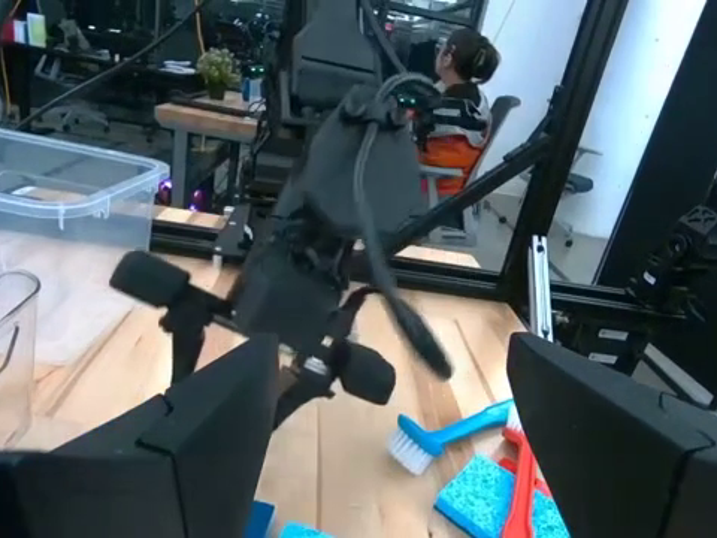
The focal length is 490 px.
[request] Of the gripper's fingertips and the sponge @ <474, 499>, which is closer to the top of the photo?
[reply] The gripper's fingertips.
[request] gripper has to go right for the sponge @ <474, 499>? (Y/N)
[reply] Y.
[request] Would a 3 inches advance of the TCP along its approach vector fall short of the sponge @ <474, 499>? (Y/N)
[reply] Y.
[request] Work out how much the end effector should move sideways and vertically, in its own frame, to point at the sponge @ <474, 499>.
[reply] Right: 3.0 inches, then down: 8.4 inches.
